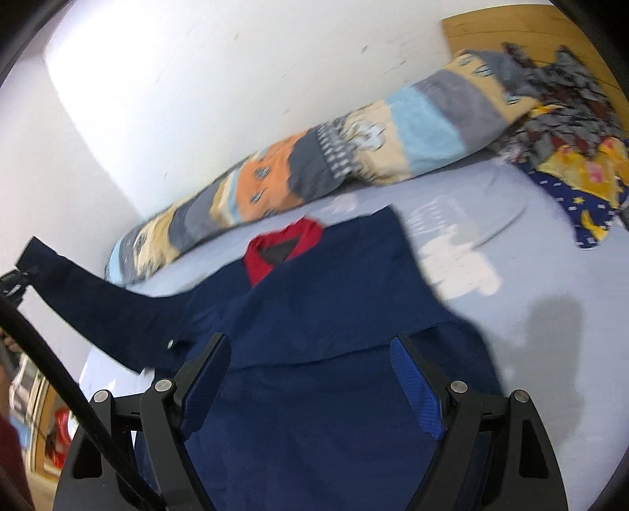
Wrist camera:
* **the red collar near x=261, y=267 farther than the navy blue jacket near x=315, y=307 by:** 169 millimetres.
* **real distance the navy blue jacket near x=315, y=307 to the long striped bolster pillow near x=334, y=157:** 338 millimetres.
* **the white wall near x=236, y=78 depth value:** 786 millimetres.
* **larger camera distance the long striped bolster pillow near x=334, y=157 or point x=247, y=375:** The long striped bolster pillow near x=334, y=157.
